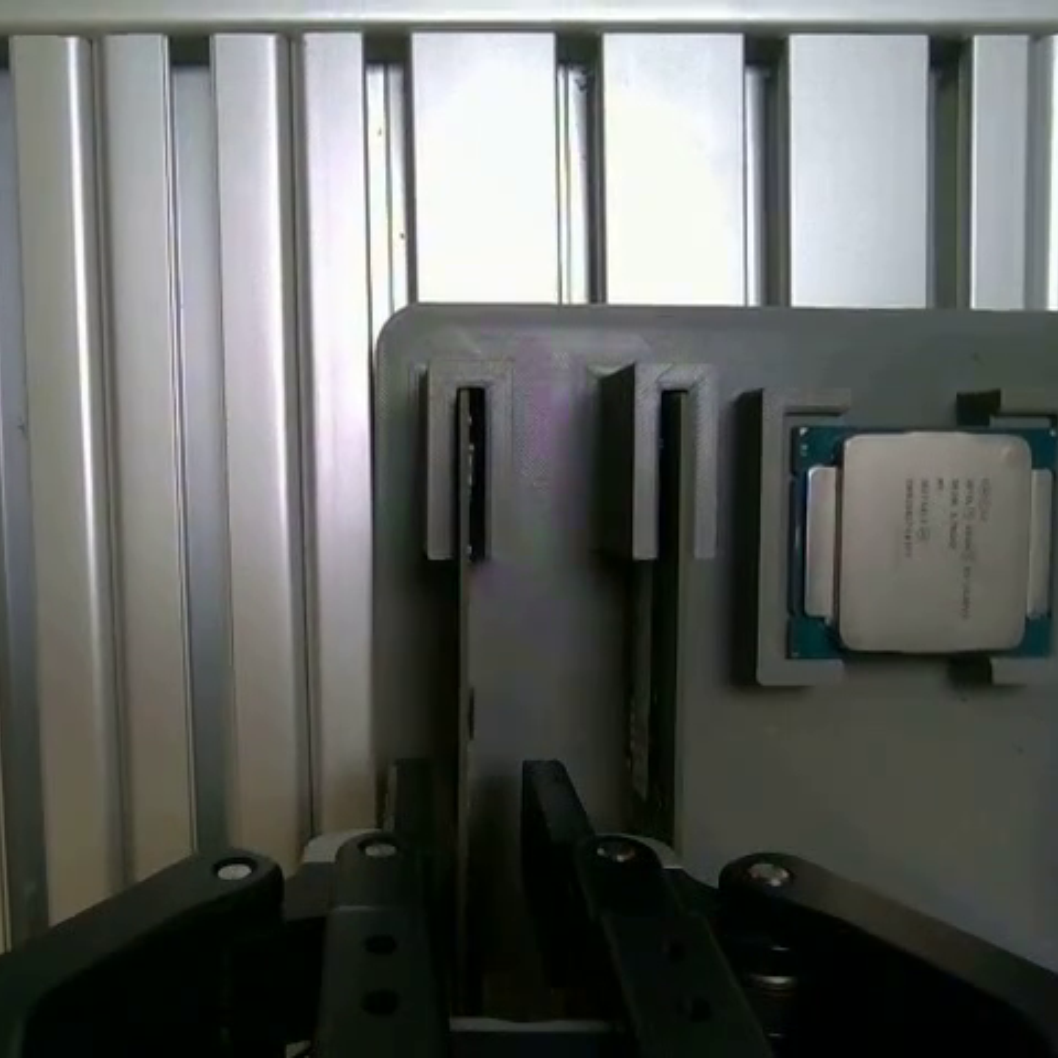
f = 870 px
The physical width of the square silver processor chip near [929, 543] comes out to 4cm.
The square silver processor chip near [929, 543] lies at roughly 16cm from the camera.
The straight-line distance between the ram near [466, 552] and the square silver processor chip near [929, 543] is 9cm.
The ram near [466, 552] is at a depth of 15cm.
